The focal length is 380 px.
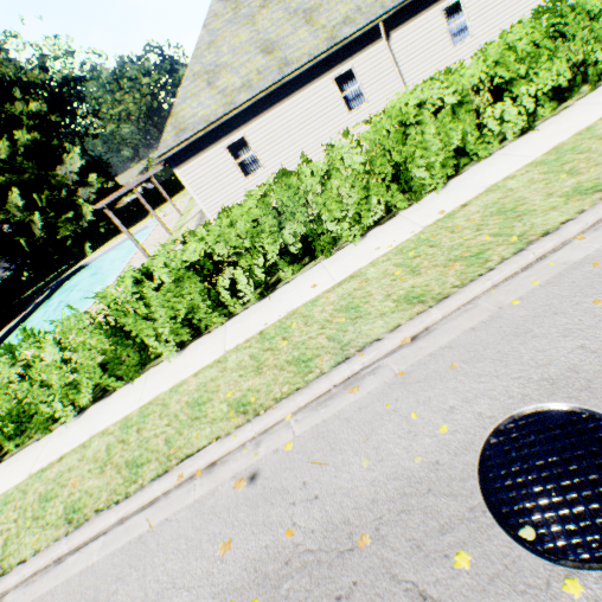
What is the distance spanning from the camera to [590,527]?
2383 millimetres

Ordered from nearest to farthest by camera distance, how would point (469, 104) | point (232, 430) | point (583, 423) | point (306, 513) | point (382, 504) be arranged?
1. point (583, 423)
2. point (382, 504)
3. point (306, 513)
4. point (232, 430)
5. point (469, 104)

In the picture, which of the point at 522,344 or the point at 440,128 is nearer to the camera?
the point at 522,344

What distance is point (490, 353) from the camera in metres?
3.77

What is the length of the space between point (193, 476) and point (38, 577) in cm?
220

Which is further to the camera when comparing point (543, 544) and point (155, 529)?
point (155, 529)

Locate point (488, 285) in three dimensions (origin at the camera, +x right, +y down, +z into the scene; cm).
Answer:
(226, -20, 443)

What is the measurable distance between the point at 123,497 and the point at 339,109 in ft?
47.8

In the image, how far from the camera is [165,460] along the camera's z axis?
521cm

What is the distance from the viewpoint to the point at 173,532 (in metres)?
4.34

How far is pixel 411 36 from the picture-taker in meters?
14.0

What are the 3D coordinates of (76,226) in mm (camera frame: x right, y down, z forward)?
(-20570, -6944, 35749)

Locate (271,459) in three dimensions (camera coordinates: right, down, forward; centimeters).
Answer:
(-31, 173, 435)

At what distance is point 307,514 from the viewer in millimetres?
3582

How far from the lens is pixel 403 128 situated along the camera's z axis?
6514 millimetres

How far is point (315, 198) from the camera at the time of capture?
271 inches

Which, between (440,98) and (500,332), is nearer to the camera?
(500,332)

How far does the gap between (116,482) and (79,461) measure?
1.46 m

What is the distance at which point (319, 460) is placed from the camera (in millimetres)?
3971

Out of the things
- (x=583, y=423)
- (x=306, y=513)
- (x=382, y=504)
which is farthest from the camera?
(x=306, y=513)

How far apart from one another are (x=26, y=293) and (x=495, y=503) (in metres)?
48.3

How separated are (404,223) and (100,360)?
8.44 metres

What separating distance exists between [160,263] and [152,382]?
7.24ft
